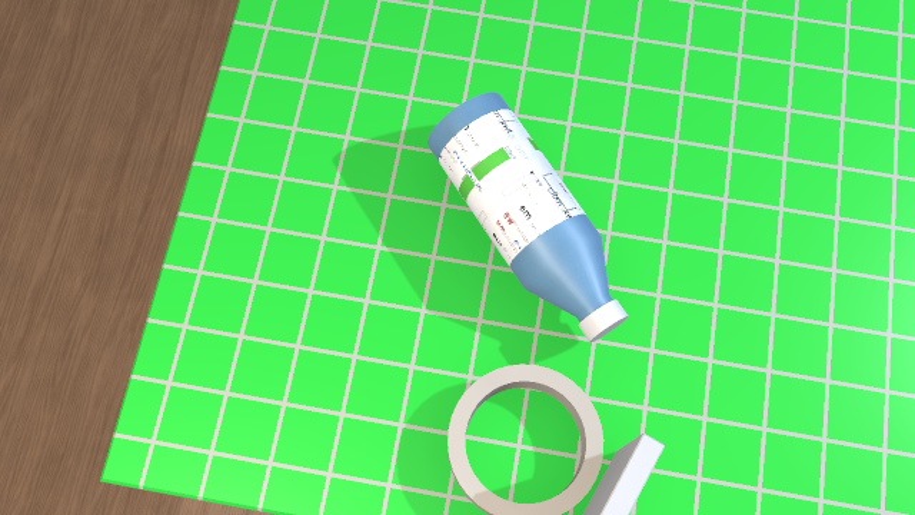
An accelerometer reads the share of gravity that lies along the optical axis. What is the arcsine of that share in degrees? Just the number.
72

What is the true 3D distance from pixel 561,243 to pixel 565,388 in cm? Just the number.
9.2

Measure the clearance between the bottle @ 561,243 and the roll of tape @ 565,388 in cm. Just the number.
2.7

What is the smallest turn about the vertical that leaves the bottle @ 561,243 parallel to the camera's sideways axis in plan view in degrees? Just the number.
58

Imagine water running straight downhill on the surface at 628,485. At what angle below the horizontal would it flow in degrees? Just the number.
1

